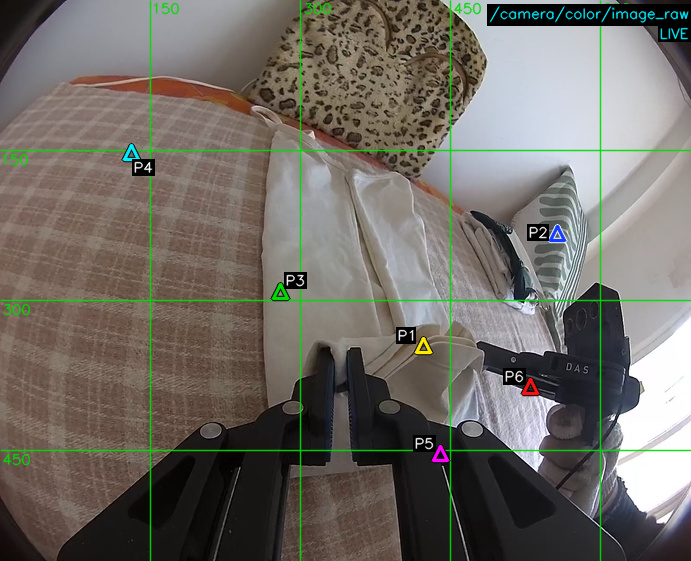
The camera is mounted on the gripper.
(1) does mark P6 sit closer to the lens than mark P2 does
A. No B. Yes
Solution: B. Yes
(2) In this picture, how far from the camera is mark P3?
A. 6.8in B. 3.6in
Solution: A. 6.8in
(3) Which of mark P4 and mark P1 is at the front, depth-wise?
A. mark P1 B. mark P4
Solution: A. mark P1
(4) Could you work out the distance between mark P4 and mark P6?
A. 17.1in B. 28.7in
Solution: A. 17.1in
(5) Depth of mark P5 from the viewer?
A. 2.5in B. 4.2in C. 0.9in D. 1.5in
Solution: A. 2.5in
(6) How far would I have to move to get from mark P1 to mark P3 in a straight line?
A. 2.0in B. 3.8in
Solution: B. 3.8in
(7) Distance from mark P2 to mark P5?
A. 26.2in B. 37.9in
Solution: B. 37.9in
